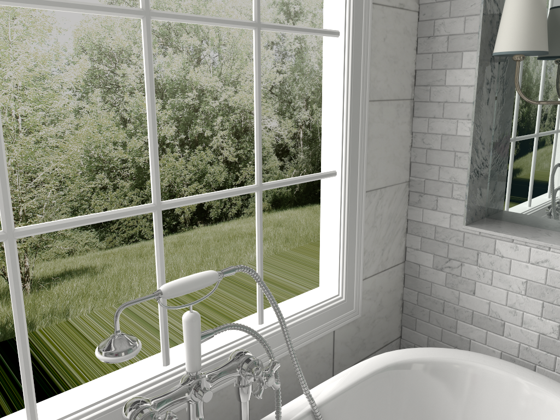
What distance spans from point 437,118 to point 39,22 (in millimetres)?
5291

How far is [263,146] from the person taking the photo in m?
8.34

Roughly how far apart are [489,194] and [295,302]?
3.22ft

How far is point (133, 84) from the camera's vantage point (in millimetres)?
6580

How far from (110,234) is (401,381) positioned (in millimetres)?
5654

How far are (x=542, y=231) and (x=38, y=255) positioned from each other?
19.1 feet

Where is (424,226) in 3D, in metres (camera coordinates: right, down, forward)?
(0.65, 0.17, 2.18)

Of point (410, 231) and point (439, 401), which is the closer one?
point (439, 401)

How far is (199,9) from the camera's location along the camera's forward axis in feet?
23.3

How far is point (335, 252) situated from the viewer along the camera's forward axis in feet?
6.40

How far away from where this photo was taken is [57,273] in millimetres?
6268

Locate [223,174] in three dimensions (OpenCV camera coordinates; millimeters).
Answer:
(-909, -241, 7858)

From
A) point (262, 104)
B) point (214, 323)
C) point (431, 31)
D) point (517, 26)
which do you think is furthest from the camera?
point (262, 104)

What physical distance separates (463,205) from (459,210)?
29 millimetres

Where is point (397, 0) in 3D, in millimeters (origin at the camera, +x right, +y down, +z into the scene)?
(468, -756, 1934)

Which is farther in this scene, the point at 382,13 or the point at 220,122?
the point at 220,122

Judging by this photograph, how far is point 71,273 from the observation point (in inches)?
252

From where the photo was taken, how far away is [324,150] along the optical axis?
1917mm

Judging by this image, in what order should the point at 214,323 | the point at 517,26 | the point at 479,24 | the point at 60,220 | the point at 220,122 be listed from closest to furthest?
the point at 60,220
the point at 517,26
the point at 479,24
the point at 214,323
the point at 220,122

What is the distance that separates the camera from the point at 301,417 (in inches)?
58.0

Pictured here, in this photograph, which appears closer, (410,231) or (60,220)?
(60,220)

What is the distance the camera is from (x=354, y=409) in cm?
163

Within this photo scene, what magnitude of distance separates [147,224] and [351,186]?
561 cm
